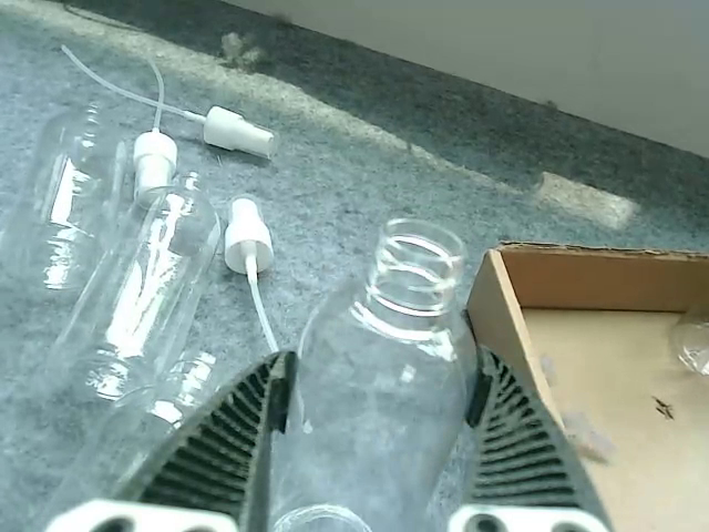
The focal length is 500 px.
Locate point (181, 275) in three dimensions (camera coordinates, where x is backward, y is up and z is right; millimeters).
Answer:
(-239, -4, -89)

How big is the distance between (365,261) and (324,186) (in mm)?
63

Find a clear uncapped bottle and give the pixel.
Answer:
(388,355)

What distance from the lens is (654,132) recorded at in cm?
39.6

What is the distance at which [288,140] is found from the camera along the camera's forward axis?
0.326m

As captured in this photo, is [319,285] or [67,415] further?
[319,285]

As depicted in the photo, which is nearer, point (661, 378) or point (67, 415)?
point (67, 415)

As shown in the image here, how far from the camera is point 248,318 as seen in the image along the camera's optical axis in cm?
22.8

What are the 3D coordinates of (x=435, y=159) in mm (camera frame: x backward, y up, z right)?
(-338, 73, 46)

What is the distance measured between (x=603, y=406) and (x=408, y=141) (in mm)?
209

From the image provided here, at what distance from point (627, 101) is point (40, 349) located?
1.362 ft

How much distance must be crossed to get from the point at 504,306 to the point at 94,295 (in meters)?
0.179

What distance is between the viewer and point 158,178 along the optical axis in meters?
0.261

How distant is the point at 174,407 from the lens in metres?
0.195

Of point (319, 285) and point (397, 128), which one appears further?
point (397, 128)

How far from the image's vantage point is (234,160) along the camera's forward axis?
0.304 metres

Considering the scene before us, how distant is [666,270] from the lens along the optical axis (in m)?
0.247

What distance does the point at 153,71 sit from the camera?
357mm
